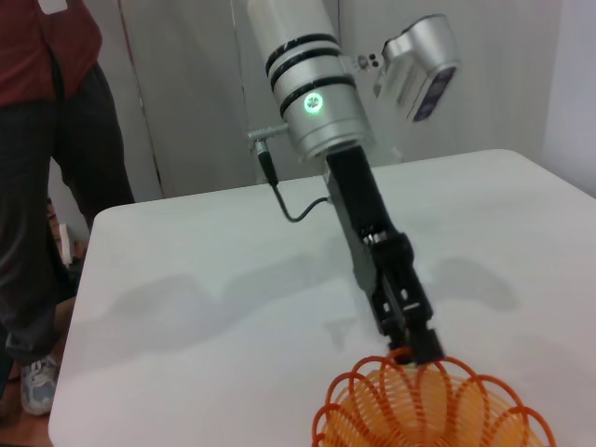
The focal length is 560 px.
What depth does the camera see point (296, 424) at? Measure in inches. Estimated at 16.3 inches.
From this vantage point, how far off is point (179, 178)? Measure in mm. 1994 millimetres from the camera.
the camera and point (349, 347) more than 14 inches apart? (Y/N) Y.
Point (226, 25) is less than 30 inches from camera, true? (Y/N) N.
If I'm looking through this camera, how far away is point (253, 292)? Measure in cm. Point (253, 292) sits about 56.2 centimetres away.
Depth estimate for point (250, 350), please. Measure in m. That's 0.487 metres.
